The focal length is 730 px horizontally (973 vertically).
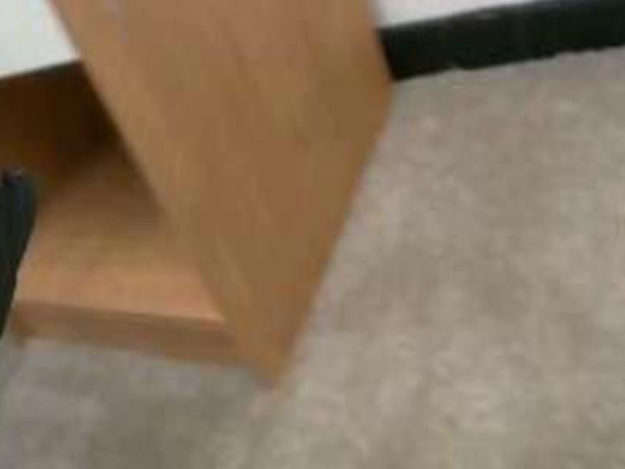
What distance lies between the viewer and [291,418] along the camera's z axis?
0.610m

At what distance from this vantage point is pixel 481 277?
606mm

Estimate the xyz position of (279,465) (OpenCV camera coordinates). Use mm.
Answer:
(-27, 138, 588)

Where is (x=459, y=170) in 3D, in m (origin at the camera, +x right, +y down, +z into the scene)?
(0.137, -0.046, 0.693)

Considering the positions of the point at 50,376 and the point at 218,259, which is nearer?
the point at 218,259

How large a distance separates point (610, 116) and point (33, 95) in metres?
0.643

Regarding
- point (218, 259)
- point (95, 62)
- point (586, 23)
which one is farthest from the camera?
point (586, 23)

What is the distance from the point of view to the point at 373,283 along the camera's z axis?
65.8 centimetres

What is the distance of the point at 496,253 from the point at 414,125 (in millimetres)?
183

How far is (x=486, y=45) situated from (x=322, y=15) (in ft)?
0.569

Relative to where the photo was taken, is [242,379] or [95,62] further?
[242,379]

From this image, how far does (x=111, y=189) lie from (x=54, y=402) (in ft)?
0.622

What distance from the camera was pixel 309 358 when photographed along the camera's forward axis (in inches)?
25.21

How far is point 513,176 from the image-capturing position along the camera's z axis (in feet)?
2.154

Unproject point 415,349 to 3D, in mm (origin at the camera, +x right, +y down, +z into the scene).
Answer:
(82, 69, 594)

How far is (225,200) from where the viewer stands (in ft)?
1.936

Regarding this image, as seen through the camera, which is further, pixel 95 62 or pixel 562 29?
pixel 562 29

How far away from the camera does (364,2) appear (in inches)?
29.97

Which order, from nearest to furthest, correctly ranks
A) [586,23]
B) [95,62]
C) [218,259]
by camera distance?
[95,62]
[218,259]
[586,23]

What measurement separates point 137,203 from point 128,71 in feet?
0.952

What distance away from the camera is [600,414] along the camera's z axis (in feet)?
1.627

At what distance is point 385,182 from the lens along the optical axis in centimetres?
72.8

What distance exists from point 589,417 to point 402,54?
392 millimetres
